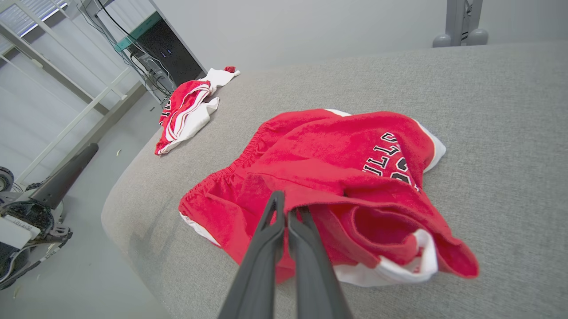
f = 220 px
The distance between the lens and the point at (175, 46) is 5 feet.
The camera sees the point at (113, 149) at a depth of 6 feet.
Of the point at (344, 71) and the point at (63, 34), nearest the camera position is the point at (344, 71).
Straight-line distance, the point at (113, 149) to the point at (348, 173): 8 feet.
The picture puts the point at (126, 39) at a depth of 4 feet.
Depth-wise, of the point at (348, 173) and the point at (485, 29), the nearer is the point at (348, 173).
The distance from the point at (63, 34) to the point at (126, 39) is 3 feet.
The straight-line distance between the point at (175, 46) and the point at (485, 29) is 6 feet.
